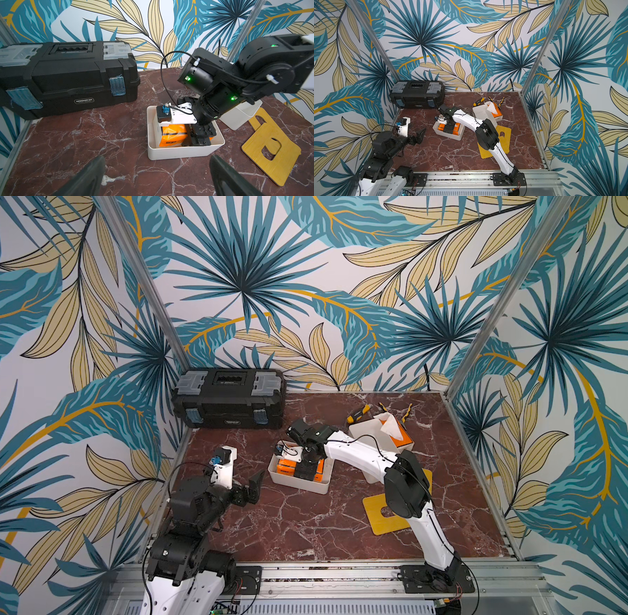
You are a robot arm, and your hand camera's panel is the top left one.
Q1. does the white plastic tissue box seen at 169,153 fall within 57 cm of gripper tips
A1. Yes

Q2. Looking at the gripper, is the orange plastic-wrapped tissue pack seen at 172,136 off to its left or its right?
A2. Right

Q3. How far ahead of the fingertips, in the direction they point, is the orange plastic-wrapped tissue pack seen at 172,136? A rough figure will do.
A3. Approx. 14 cm

